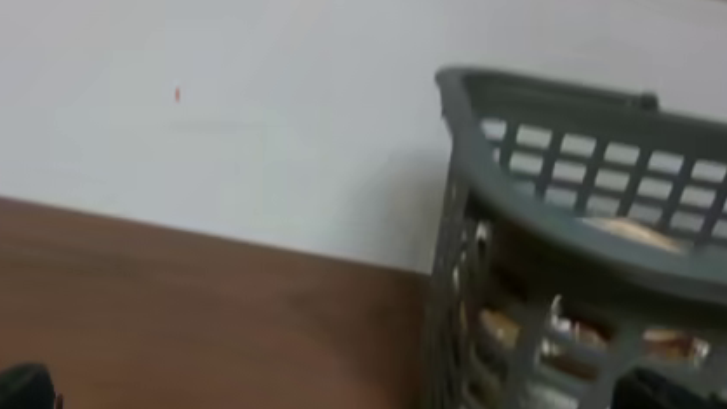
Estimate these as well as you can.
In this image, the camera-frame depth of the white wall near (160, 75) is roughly 23.8 inches.
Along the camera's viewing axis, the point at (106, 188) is 26.1 inches out.
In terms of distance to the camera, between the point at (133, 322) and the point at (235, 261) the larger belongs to the point at (235, 261).
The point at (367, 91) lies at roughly 24.0 inches from the camera.
